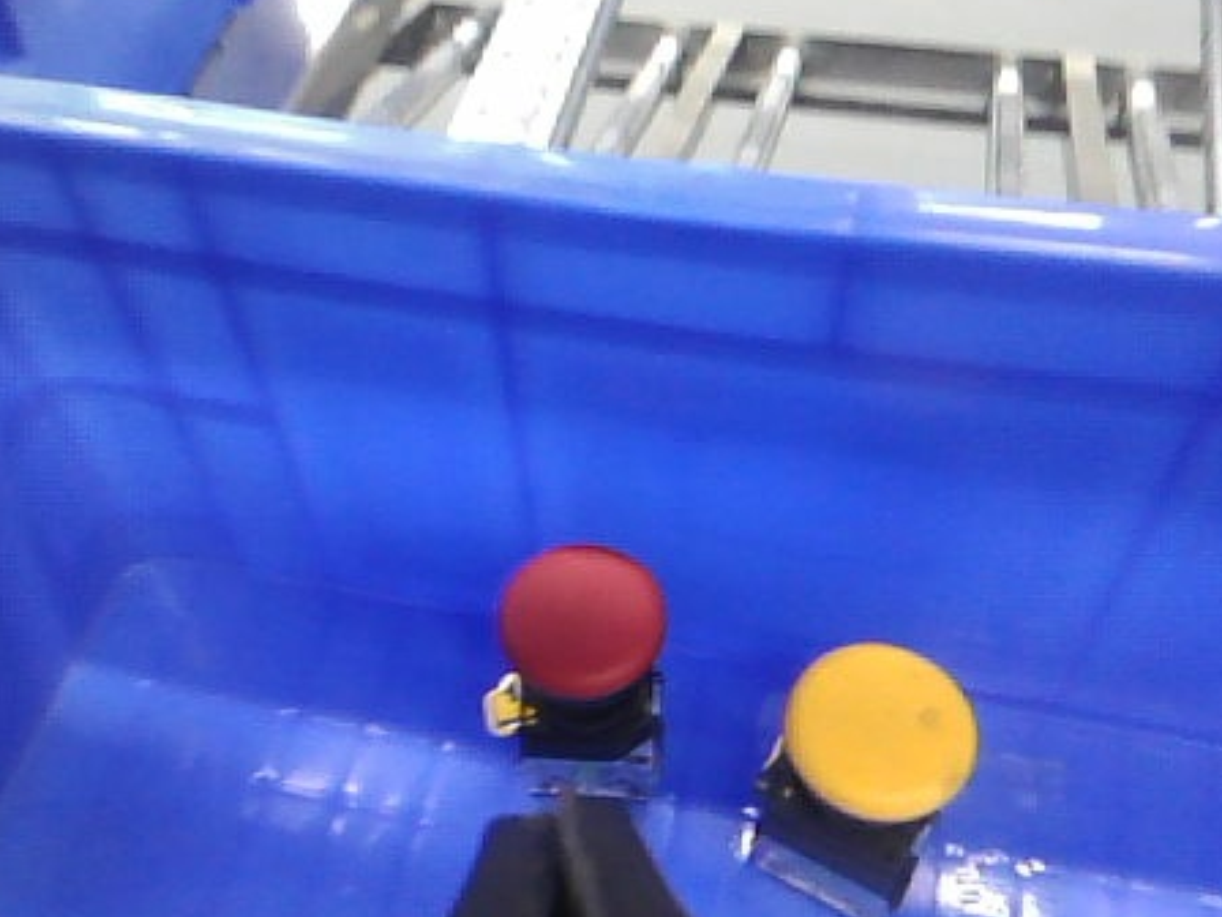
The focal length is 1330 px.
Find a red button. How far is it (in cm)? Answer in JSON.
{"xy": [582, 612], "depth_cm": 29.1}
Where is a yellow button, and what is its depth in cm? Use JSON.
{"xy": [879, 724], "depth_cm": 26.8}
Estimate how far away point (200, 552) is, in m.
0.385
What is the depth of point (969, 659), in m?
0.333
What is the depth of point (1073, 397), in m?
0.253
